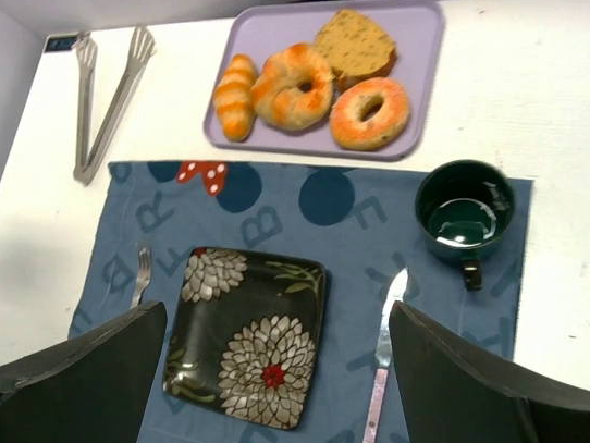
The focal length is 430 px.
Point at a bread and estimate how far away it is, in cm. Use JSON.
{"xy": [353, 42], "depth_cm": 54.0}
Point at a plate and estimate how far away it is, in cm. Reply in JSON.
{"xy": [248, 317], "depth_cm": 52.6}
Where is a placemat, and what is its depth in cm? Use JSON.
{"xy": [345, 219], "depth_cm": 51.7}
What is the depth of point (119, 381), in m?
0.11
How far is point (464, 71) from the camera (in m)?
0.51
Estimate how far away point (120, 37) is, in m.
0.74
